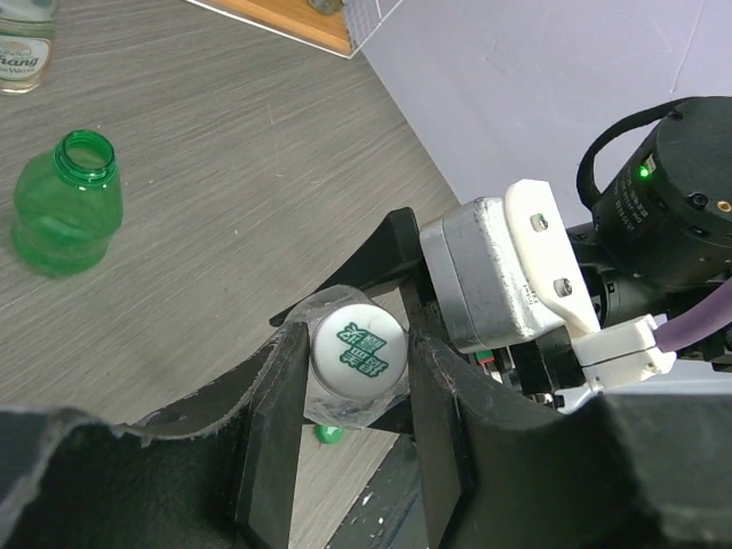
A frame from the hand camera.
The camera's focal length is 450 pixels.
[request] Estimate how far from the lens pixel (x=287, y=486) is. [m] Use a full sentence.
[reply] Pixel (x=287, y=486) is at a depth of 0.107 meters.
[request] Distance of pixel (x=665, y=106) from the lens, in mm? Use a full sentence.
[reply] Relative to the camera, pixel (x=665, y=106) sits at a depth of 173 millimeters.
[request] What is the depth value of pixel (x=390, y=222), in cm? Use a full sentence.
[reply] The estimated depth of pixel (x=390, y=222) from the camera is 18.3 centimeters.
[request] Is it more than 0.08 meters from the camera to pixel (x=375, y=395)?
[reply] Yes.
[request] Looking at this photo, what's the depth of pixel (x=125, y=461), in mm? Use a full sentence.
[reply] Pixel (x=125, y=461) lies at roughly 41 millimeters from the camera.
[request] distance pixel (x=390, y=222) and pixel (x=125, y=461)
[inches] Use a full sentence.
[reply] The straight-line distance between pixel (x=390, y=222) and pixel (x=125, y=461) is 5.9 inches.
